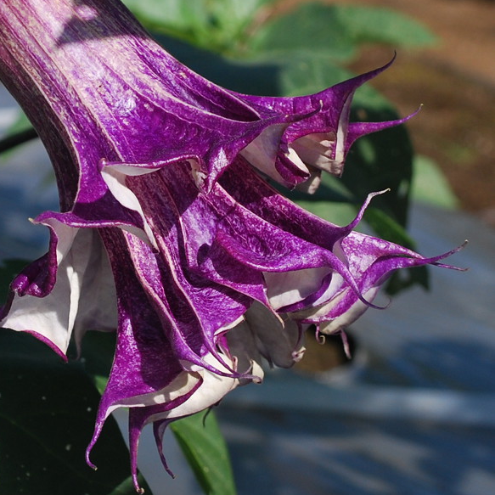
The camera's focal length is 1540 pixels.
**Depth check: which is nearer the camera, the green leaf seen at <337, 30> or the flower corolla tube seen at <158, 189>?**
the flower corolla tube

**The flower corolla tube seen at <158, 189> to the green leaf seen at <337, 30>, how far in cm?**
about 34 centimetres

